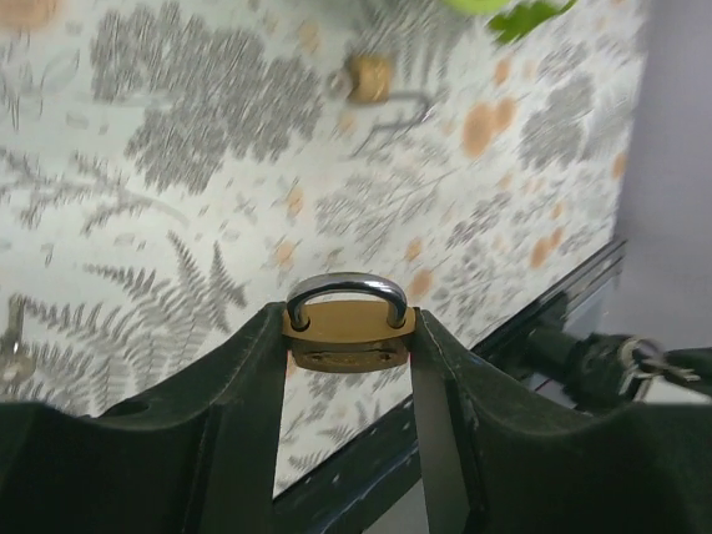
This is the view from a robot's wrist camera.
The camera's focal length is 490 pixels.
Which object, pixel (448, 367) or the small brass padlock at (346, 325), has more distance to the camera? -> the small brass padlock at (346, 325)
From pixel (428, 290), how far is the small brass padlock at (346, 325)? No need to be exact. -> 32 centimetres
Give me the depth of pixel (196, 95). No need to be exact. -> 24 centimetres
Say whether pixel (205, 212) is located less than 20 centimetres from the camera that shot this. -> no
